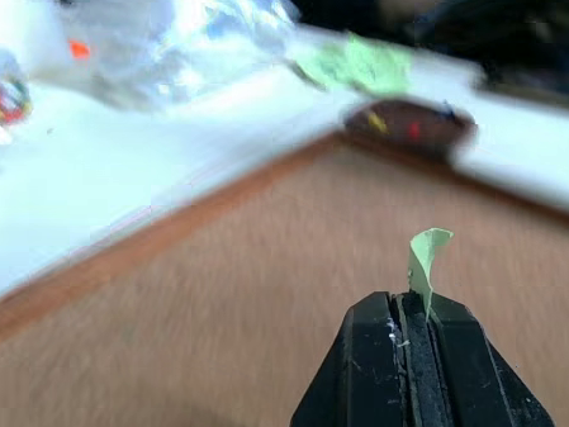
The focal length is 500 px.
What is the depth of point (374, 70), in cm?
50.5
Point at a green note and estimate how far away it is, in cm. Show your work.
Location: (374, 69)
Edge pixels: (300, 57), (408, 70)
Apparent size = sqrt((408 - 300)**2 + (70 - 57)**2) = 109 px
True size ~ 11.3 cm
Distance from the camera = focal length * true size / apparent size = 500 * 11.3 / 109 = 51.8 cm
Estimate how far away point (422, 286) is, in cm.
9.2
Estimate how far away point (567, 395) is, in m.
0.187
